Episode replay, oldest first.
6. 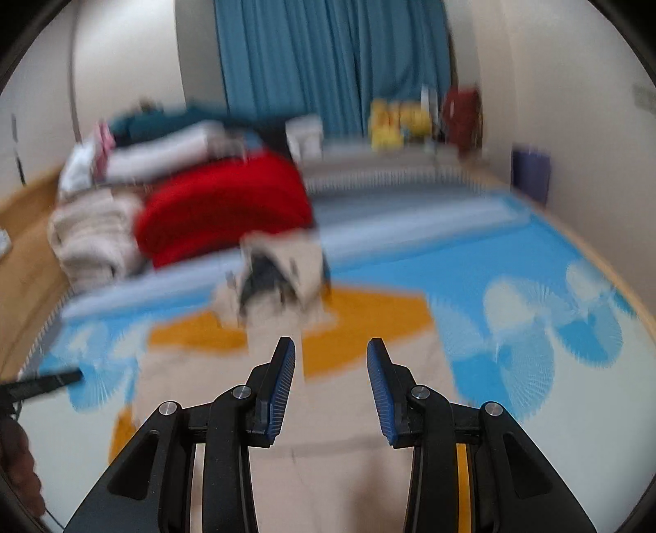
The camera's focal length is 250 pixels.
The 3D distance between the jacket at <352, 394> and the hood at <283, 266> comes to 315 mm.
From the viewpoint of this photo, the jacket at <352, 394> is 344 mm away.
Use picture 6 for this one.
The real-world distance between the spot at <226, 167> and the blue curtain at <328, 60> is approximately 1286 mm.
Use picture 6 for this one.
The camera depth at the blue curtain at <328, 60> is 1224 mm.
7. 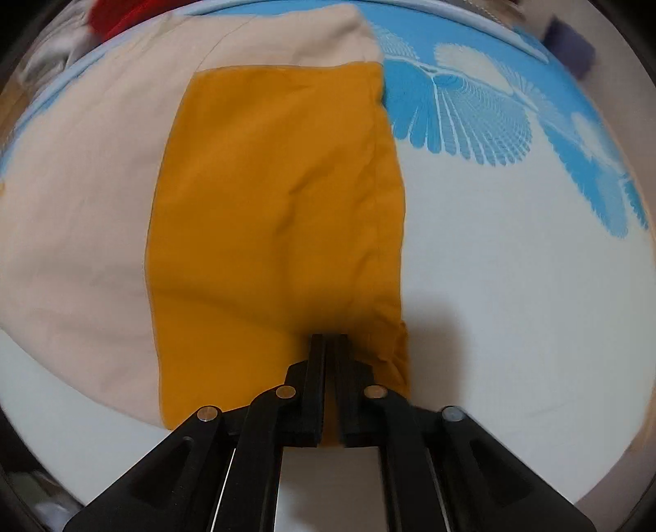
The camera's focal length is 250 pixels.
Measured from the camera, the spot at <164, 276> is 144 mm away.
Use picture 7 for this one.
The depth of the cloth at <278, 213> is 149 mm.
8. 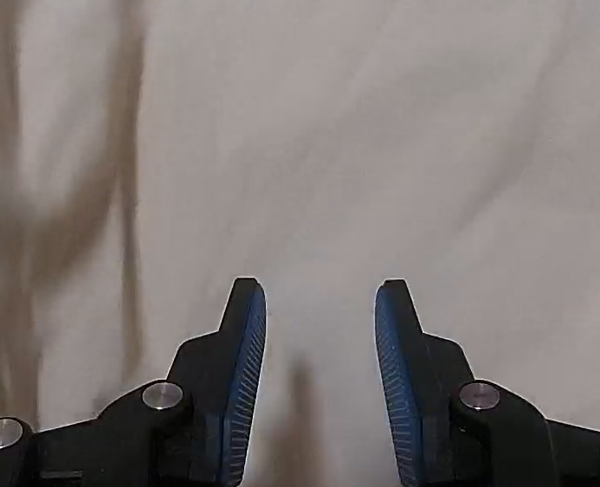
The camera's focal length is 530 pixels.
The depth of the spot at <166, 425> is 78 mm.
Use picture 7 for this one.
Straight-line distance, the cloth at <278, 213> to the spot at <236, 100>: 120 mm.
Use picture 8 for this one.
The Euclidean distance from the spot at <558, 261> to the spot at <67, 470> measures 210 mm.
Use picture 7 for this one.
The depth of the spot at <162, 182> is 153 mm.
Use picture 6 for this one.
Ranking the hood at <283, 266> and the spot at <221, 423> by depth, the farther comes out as the hood at <283, 266>.
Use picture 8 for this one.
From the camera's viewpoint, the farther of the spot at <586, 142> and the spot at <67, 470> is the spot at <586, 142>.
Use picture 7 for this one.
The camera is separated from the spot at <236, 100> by 162 mm.
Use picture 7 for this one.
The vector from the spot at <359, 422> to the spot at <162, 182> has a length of 201 mm.
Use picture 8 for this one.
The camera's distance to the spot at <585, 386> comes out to 192 mm.
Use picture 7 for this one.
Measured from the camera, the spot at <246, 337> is 143 mm away.
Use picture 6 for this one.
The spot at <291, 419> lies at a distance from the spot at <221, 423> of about 303 mm.
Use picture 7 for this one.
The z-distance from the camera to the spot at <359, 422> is 73 mm.
